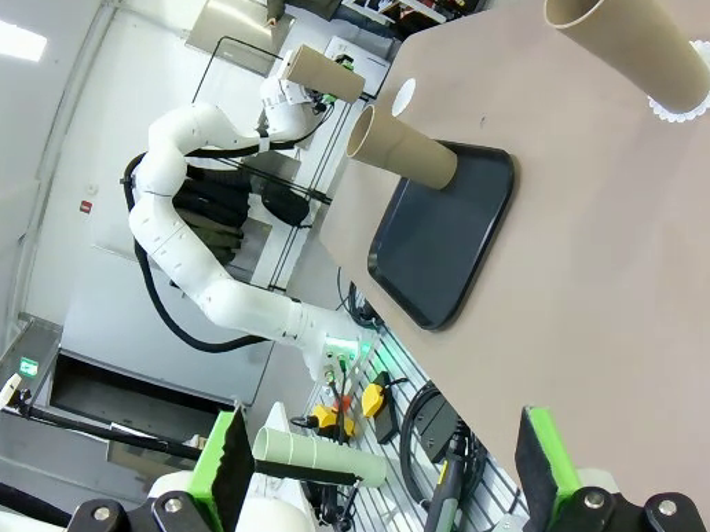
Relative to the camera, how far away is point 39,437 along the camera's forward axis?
3135mm

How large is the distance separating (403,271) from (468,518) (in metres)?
0.406

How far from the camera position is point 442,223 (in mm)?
737

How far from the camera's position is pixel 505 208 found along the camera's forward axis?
1.983 ft

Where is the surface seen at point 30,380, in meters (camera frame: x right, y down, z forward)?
(-3.231, 1.101, 4.131)

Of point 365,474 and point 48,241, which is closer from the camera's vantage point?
point 365,474

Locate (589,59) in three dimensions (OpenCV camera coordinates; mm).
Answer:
(287, -257, 531)

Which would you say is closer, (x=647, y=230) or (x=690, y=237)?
(x=690, y=237)

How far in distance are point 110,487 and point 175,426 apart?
2.185 m

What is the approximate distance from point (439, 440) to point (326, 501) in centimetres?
43.2

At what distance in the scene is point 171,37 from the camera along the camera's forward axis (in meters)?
3.880

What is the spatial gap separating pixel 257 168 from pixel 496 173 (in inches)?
157.88

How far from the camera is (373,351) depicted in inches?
44.52

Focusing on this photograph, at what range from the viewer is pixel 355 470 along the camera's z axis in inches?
34.76

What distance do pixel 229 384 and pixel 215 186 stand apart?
6.320 feet

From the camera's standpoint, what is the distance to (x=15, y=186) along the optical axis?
10.933 feet

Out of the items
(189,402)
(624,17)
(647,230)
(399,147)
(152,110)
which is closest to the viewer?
(624,17)

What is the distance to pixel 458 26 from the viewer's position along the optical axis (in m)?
0.931

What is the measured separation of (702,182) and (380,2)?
11.578ft

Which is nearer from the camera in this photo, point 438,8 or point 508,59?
point 508,59

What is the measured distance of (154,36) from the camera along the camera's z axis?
3841 millimetres

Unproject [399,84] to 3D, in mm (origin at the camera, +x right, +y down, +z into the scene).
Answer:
(105, -435, 1136)

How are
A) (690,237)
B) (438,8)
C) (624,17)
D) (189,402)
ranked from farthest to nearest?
(189,402) > (438,8) > (690,237) > (624,17)
